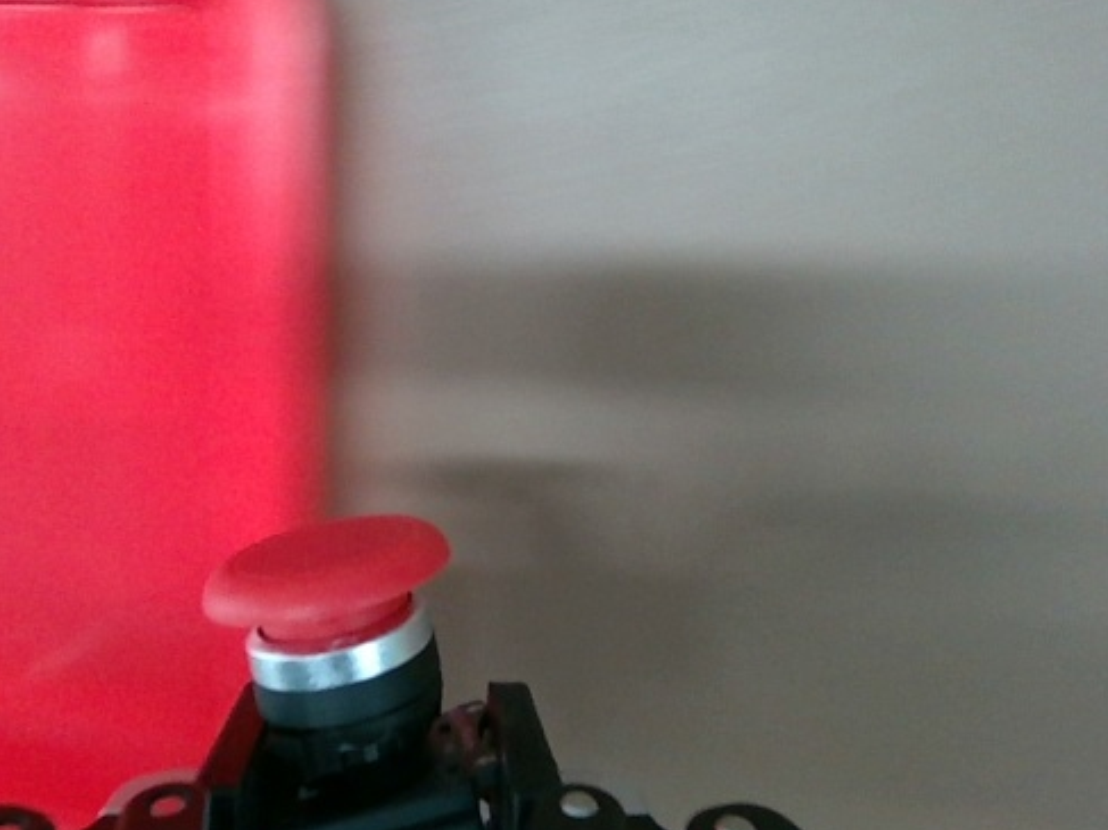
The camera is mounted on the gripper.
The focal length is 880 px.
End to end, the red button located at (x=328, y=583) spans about 3.9 centimeters.
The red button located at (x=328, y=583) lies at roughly 13.0 centimeters from the camera.
